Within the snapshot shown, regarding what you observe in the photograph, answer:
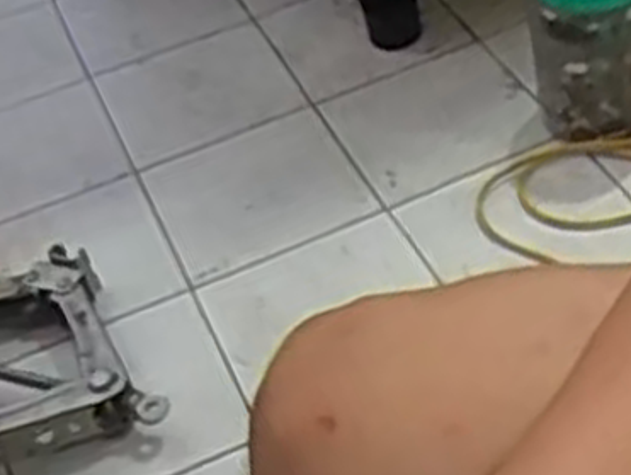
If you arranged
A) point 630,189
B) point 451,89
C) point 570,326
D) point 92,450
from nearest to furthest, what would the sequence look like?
point 570,326 → point 92,450 → point 630,189 → point 451,89

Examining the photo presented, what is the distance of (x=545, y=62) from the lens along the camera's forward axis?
115.6cm

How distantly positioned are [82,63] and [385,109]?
0.37m

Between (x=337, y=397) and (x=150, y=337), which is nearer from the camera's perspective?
(x=337, y=397)

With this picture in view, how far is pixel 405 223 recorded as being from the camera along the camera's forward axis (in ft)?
3.87

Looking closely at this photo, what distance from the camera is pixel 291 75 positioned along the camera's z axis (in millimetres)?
1390

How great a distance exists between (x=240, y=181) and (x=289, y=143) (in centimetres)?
6.8

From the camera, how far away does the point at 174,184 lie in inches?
50.24

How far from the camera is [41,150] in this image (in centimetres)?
138.8

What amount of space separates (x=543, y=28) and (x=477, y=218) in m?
0.18

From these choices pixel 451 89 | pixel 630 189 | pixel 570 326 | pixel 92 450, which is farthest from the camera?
pixel 451 89

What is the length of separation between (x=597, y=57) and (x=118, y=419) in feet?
1.72

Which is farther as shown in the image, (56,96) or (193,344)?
(56,96)

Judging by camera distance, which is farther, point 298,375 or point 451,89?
point 451,89

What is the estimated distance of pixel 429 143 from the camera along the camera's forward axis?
1.24 metres

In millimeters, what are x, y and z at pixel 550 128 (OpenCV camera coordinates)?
(227, -106, 1208)

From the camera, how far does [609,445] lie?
0.877 feet

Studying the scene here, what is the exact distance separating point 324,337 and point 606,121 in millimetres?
831

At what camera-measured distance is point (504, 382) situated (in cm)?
34.9

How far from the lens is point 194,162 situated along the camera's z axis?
4.285ft

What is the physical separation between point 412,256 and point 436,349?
803 mm

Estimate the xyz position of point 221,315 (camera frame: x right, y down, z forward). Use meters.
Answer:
(-0.084, 0.071, 1.143)

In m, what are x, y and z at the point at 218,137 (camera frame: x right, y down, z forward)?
(-0.100, -0.104, 1.335)
